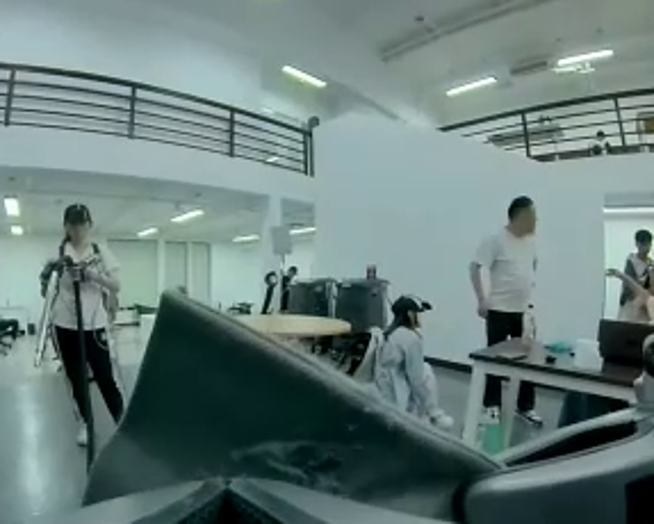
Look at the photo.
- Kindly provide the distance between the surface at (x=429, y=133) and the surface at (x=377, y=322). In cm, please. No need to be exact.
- Approximately 288 centimetres.
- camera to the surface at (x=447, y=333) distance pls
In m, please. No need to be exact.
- Approximately 4.67 metres.
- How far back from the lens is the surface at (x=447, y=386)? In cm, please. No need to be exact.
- Approximately 381 centimetres.
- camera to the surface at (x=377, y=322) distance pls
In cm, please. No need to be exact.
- Approximately 459 centimetres.
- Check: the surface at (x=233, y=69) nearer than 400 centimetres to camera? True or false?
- False.
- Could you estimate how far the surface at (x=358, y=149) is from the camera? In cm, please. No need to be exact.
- Approximately 579 centimetres.
